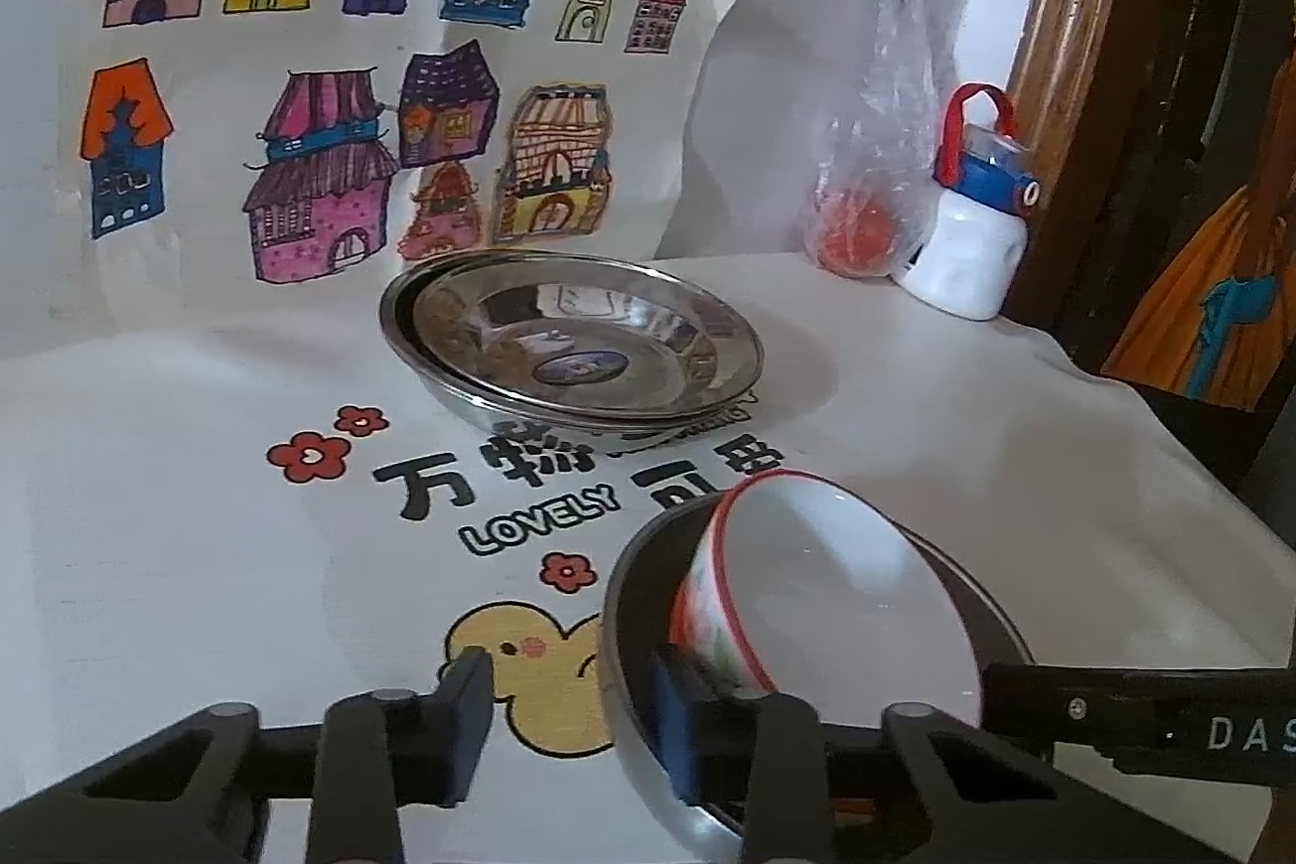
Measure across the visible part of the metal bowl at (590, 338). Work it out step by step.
Physical size ~ 15.4 cm
Edges: (413, 324), (761, 350)
Size in pixels = sqrt((761 - 413)**2 + (350 - 324)**2) = 349 px
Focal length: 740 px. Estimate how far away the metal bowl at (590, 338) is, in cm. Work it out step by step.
Distance from the camera = focal length * physical size / size in pixels = 740 * 15.4 / 349 = 32.7 cm
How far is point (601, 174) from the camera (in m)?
0.424
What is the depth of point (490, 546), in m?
0.248
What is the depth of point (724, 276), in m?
0.489
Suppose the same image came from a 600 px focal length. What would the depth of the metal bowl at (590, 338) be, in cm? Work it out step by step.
Distance from the camera = focal length * physical size / size in pixels = 600 * 15.4 / 349 = 26.5 cm
